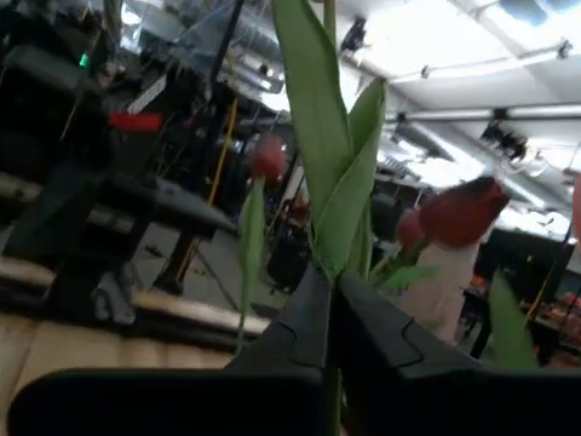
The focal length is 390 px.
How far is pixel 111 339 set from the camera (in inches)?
19.60

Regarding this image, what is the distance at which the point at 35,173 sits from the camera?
25.6cm

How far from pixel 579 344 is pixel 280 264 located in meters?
2.791

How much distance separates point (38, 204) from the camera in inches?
9.38

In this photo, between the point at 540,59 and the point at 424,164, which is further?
the point at 424,164

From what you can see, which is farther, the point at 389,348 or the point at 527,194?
the point at 527,194

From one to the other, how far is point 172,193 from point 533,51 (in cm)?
338.8

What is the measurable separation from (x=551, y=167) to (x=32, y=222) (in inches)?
224.29

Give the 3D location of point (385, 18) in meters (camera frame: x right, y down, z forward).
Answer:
(0.860, -1.803, 3.547)

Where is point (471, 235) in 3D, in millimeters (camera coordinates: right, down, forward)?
(91, 9, 198)

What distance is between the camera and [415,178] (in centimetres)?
524.4

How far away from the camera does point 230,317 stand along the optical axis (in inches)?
27.76

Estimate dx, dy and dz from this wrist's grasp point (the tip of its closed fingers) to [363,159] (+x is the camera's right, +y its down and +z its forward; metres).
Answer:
(0.009, -0.036, 0.004)

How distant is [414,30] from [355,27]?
23.99 inches

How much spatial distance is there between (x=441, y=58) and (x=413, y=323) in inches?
167.81

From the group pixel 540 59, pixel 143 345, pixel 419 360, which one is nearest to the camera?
pixel 419 360

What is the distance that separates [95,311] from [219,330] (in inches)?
7.68

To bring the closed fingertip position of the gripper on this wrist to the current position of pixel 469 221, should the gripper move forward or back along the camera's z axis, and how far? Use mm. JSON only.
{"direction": "forward", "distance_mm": 86}

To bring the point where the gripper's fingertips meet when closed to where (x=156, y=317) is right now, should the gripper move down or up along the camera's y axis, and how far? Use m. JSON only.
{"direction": "down", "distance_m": 0.129}

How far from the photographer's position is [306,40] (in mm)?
118

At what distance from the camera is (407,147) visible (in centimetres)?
514.7

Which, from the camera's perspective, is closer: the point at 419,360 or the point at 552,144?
the point at 419,360

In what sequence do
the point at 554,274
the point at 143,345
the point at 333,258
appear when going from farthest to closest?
1. the point at 554,274
2. the point at 143,345
3. the point at 333,258

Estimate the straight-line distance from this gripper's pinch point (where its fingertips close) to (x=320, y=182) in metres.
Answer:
0.029

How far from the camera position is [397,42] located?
149.56 inches

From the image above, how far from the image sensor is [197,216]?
0.938 m

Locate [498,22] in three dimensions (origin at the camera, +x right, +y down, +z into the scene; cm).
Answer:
(160.2, -150.9, 300.2)
